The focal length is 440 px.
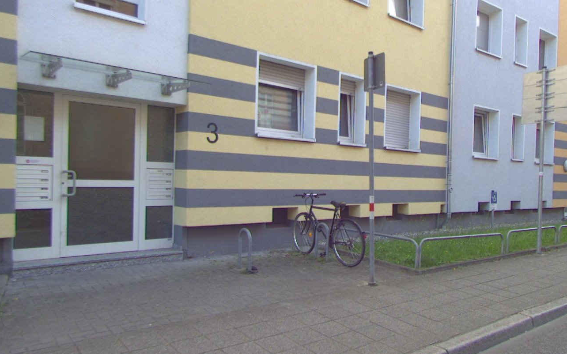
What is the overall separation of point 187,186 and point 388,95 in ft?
17.0

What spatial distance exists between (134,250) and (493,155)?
9.47 metres

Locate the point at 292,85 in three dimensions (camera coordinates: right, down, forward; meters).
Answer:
(0.19, -1.62, 8.13)

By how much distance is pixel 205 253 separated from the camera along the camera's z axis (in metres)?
7.03

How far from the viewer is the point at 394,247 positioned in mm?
7365

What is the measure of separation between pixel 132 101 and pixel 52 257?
91.2 inches

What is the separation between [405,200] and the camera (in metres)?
9.70

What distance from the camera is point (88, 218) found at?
6.33 m

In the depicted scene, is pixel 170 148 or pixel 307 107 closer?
pixel 170 148

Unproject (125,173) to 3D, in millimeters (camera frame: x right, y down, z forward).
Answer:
(-2267, -50, 6594)

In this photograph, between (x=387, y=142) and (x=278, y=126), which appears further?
(x=387, y=142)

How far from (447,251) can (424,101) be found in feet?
13.7

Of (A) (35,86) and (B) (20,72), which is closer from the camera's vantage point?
(B) (20,72)

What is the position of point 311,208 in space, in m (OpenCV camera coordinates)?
(0.48, 0.52, 7.38)

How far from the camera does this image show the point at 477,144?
1247 cm

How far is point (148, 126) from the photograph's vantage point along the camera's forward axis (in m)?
6.73

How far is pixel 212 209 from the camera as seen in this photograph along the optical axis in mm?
6928

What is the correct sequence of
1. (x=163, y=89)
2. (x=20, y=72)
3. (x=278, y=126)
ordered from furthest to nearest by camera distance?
1. (x=278, y=126)
2. (x=163, y=89)
3. (x=20, y=72)

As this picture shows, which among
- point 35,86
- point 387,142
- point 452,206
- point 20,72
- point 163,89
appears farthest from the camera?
point 452,206

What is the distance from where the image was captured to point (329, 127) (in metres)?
8.29

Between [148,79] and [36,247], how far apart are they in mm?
2586

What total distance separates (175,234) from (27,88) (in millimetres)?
2719

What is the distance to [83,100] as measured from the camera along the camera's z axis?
6.27 metres
